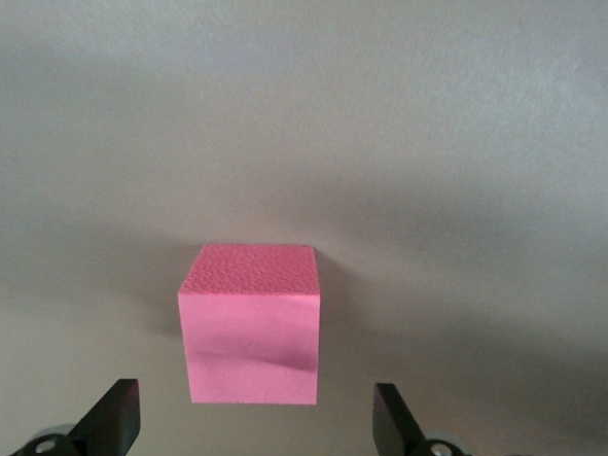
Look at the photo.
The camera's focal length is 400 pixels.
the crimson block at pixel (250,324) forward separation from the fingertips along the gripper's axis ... 0.01 meters.
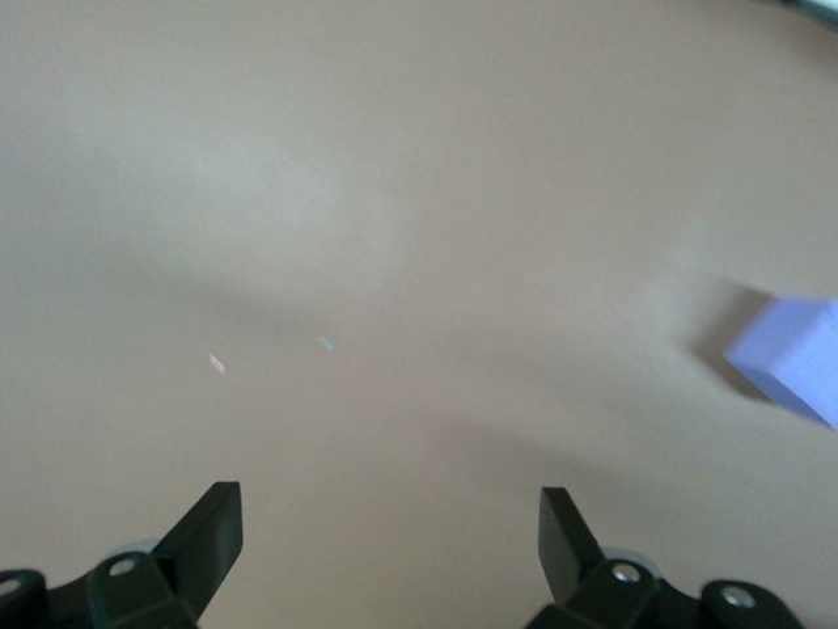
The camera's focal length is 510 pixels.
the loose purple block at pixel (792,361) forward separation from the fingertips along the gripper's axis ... 0.16 meters.
